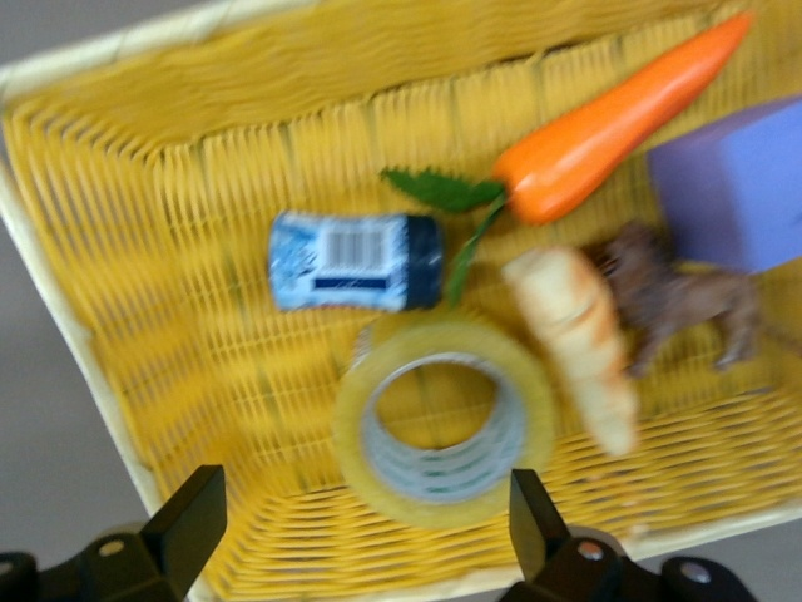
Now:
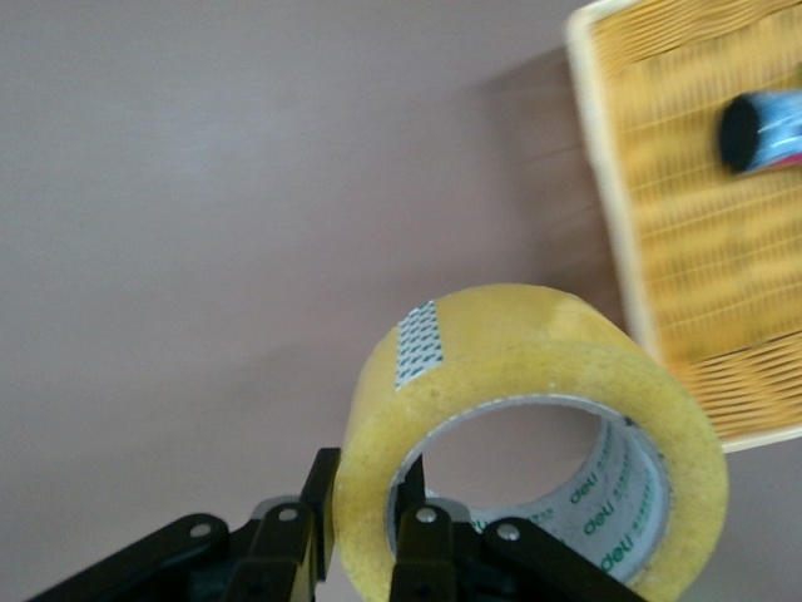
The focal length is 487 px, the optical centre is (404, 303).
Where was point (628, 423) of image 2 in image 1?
moved
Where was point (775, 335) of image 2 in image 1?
hidden
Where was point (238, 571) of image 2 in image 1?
on the gripper
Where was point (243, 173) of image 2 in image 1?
out of view
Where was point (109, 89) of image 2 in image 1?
out of view
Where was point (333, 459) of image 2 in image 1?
on the gripper
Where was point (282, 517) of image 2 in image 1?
on the gripper
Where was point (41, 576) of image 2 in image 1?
out of view
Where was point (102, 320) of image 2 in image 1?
out of view
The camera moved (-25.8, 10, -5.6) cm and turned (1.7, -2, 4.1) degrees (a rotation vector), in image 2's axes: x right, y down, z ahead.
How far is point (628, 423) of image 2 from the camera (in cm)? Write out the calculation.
Same point in image 1: it moved, so can't triangulate
Depth ≈ 12.4 cm
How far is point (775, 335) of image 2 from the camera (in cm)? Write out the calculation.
Same point in image 1: hidden, so can't triangulate
Depth ≈ 34.7 cm
